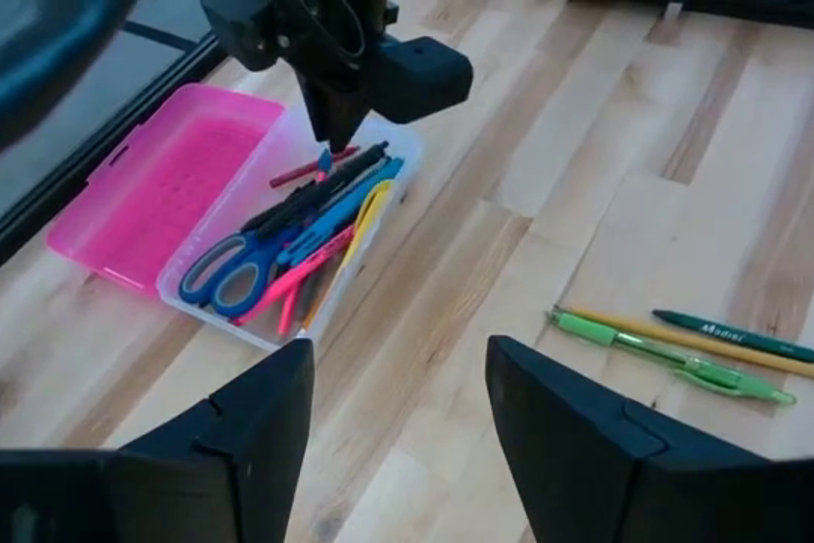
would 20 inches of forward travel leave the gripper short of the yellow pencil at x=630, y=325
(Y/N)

N

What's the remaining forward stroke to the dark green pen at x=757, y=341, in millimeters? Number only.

172

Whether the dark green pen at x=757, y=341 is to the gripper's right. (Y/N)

Y

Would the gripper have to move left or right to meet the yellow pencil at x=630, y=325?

right

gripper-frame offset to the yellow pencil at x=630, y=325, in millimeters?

right by 171, then down by 85, then forward by 197

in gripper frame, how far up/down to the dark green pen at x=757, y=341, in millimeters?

down by 85

